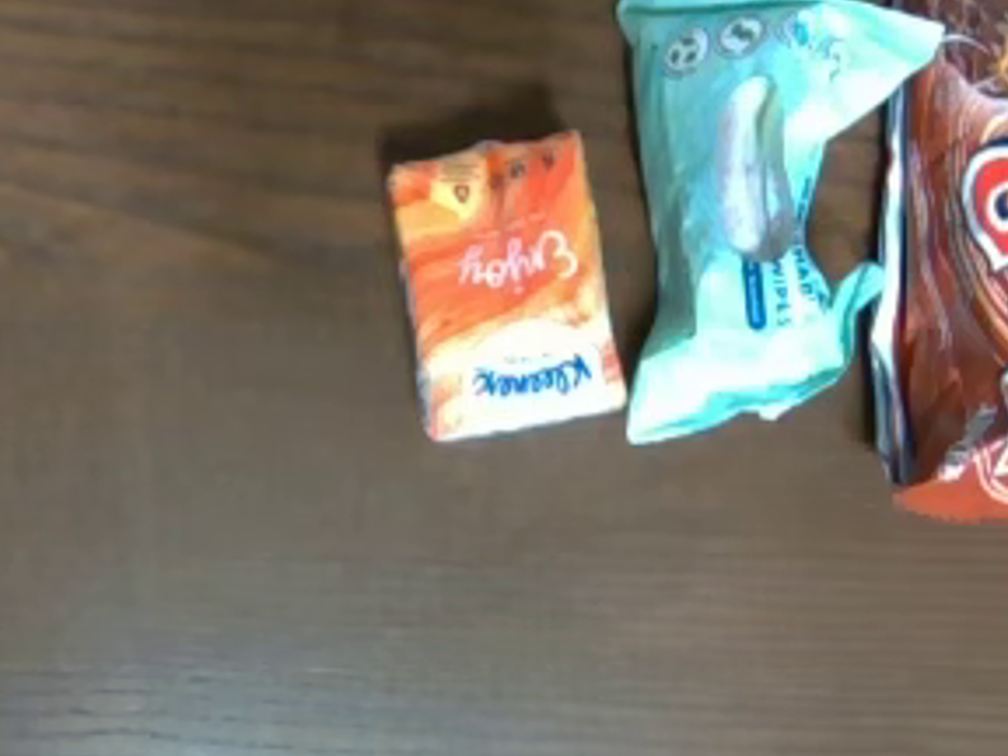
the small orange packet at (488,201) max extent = 7.4 cm
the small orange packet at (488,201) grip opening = 4.9 cm
